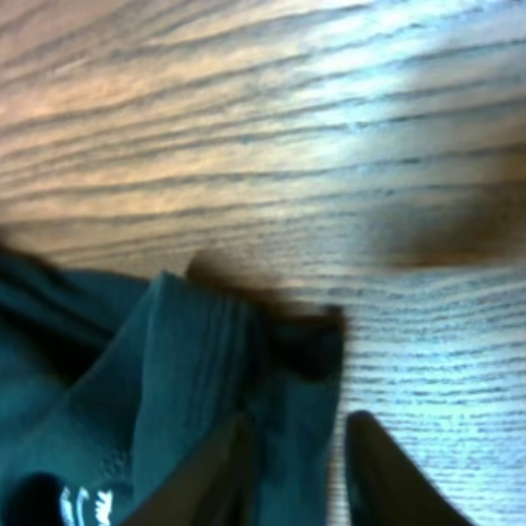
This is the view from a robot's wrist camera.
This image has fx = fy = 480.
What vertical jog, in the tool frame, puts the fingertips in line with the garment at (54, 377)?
2.1 cm down.
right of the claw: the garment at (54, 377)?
No.
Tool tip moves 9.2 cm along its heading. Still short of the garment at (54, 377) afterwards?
No.
